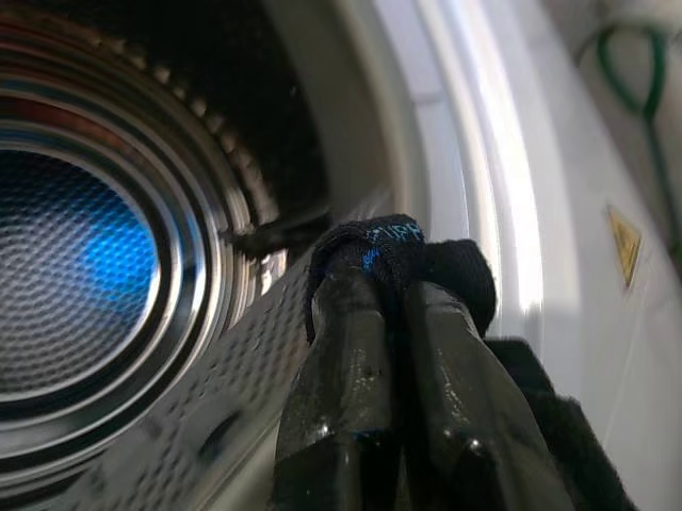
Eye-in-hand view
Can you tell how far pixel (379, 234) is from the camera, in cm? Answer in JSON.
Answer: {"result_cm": 10.1}
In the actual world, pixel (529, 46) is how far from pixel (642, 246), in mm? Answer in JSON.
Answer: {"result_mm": 131}
